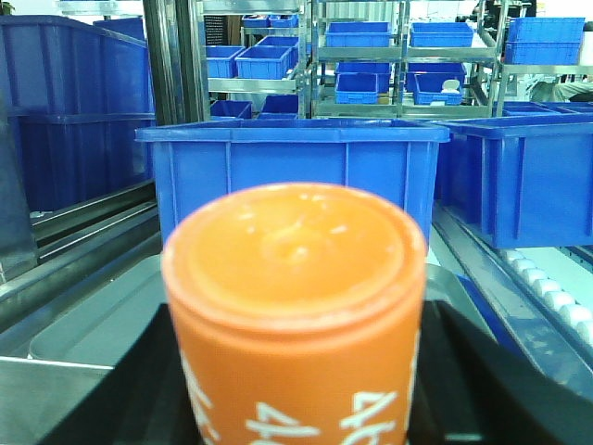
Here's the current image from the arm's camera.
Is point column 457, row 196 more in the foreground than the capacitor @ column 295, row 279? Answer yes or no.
No.
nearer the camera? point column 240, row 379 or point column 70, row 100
Point column 240, row 379.
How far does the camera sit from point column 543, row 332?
Roughly 0.366 meters.
